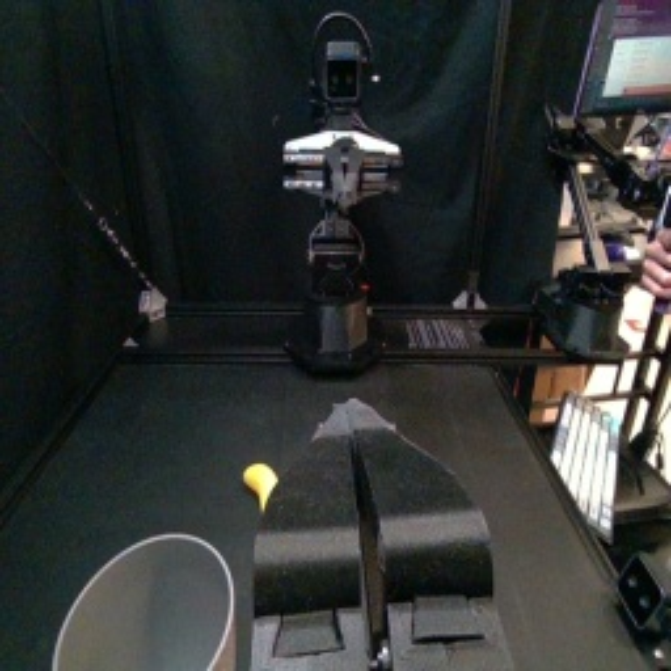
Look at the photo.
closer to camera (the yellow toy vs the spot at (x=504, y=604))	the spot at (x=504, y=604)
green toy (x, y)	no green toy visible
